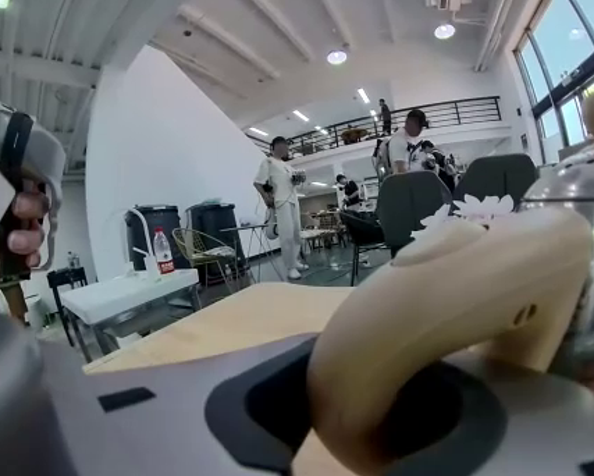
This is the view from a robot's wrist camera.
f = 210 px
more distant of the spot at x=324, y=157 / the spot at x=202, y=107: the spot at x=324, y=157
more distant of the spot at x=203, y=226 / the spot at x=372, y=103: the spot at x=372, y=103
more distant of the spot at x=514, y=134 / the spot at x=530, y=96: the spot at x=514, y=134
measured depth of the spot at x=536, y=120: 2.19 m
